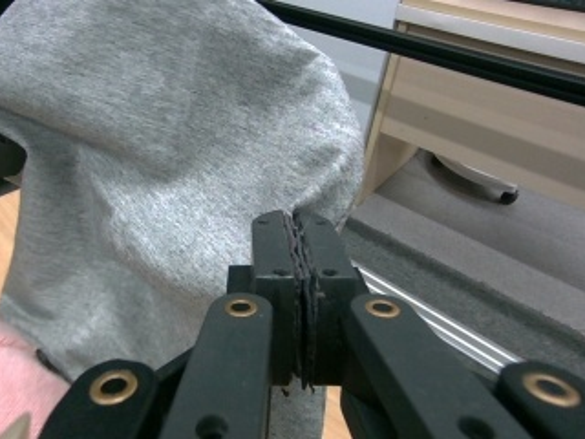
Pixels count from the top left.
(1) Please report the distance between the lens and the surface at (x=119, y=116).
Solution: roughly 15.6 cm
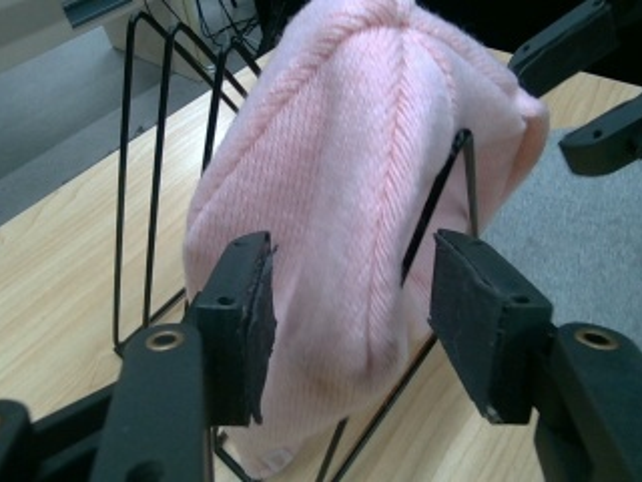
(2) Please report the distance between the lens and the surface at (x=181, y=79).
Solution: roughly 161.6 cm
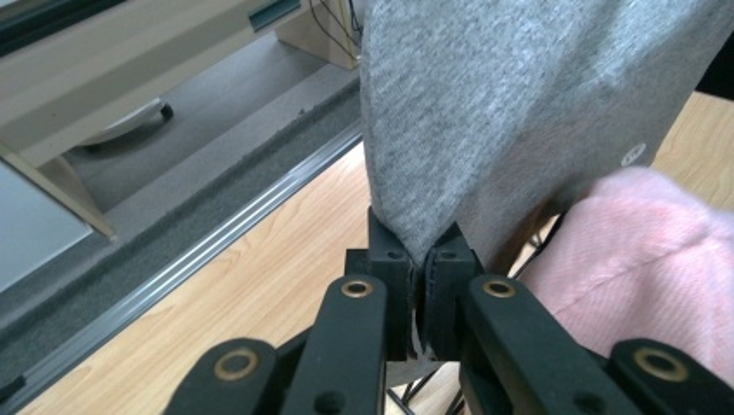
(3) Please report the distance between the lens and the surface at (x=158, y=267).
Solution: roughly 115.8 cm
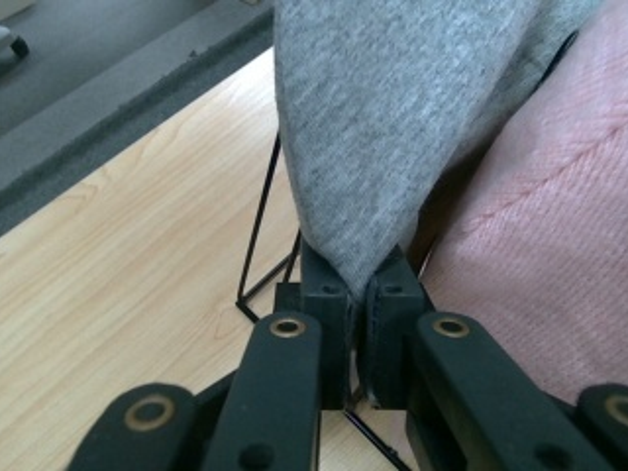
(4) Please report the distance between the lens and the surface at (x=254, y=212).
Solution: roughly 31.3 cm
